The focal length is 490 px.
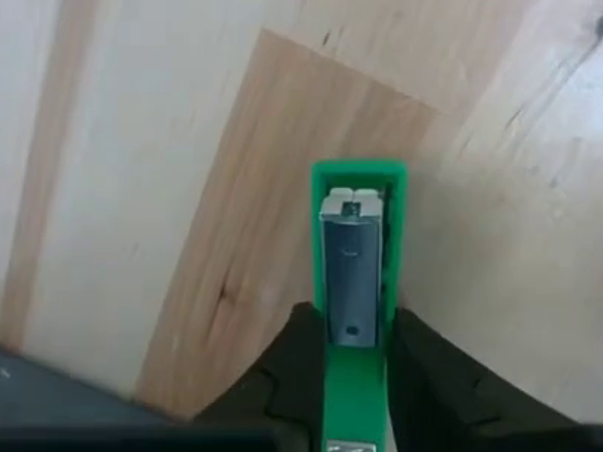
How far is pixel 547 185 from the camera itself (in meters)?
0.090

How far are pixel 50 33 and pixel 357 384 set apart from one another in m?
0.097

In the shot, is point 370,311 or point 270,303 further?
point 270,303

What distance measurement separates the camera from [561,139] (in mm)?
87

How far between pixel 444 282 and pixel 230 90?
0.059 m

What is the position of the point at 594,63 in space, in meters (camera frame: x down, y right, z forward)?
(-0.028, 0.050, 0.082)

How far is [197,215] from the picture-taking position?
108mm

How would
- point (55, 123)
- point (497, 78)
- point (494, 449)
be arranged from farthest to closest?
point (55, 123), point (497, 78), point (494, 449)

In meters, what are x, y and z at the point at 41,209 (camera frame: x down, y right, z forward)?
(-0.004, -0.063, 0.117)

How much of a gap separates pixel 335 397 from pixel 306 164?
0.049 m

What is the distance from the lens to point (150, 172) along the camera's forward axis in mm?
108

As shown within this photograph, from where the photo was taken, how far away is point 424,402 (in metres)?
0.071

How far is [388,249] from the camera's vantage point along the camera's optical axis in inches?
3.62

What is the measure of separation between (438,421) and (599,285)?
5.1cm

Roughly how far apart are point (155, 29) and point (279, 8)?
2.6cm

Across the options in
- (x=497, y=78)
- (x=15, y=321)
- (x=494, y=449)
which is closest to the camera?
(x=494, y=449)

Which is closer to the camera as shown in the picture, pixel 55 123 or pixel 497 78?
pixel 497 78

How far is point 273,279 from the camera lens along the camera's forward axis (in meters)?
0.109

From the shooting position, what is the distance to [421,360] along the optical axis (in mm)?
75

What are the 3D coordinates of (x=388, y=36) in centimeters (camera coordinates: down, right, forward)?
(-3.4, 1.6, 8.8)

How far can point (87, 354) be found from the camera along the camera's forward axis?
0.424 ft

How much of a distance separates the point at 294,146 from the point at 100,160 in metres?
0.045
